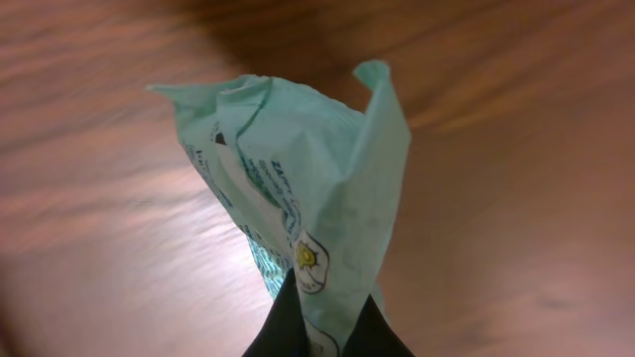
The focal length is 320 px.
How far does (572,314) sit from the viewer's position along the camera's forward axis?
307mm

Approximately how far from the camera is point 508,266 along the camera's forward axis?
25.4 centimetres

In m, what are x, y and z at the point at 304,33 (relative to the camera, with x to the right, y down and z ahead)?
(-0.005, -0.067, 0.149)

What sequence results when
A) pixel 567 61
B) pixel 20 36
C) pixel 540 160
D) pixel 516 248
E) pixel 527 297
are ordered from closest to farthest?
pixel 20 36
pixel 567 61
pixel 540 160
pixel 516 248
pixel 527 297

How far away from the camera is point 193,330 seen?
20.3 cm

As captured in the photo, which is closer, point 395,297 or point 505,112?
point 505,112

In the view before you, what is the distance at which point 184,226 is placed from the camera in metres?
0.17

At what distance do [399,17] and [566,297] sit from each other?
301mm

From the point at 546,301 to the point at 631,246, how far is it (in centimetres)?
8.9

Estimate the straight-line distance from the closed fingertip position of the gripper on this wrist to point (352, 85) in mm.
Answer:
109

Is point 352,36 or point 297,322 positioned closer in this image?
point 297,322

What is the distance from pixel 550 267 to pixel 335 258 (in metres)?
0.28

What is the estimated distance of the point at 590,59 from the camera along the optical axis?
19.5 cm

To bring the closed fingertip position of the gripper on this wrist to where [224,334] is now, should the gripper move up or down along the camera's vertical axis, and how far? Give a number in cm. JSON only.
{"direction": "down", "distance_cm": 6.9}

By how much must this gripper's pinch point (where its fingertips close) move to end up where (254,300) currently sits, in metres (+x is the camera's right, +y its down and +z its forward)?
(-0.038, 0.044, 0.110)

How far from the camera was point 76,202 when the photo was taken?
15.5 centimetres

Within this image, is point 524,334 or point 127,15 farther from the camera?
point 524,334

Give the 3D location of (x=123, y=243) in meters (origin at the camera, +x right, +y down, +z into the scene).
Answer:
(-0.101, 0.035, 0.169)

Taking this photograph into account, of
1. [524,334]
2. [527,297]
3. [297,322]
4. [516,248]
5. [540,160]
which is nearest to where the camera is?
[297,322]

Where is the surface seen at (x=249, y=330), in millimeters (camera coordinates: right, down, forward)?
(-44, 103, 215)

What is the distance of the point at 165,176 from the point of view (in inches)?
6.30

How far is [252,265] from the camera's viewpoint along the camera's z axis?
0.19m

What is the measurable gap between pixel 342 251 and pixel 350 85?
114mm

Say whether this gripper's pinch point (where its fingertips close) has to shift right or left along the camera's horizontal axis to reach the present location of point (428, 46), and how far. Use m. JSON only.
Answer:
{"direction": "right", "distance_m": 0.059}

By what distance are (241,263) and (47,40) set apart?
13.9 cm

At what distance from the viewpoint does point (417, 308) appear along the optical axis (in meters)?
0.25
